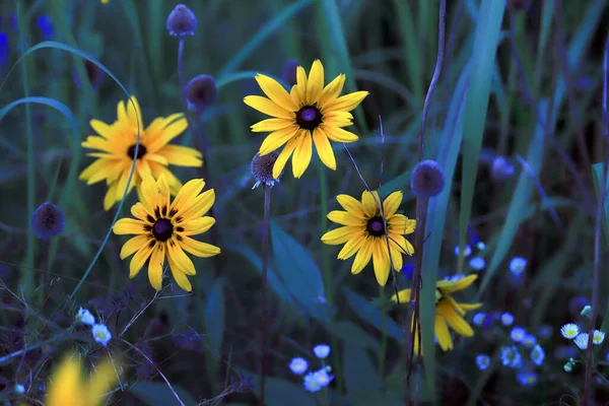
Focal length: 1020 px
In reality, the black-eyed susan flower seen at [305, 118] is 0.056 m wide.
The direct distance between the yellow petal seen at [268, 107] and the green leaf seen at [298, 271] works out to 0.110 m.
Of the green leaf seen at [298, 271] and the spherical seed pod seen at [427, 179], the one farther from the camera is the green leaf.
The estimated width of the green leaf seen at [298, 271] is 0.019 m.
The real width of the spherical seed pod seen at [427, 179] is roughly 0.014 m.
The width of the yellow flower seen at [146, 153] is 0.065 m.
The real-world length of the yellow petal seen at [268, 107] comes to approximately 0.026 m.
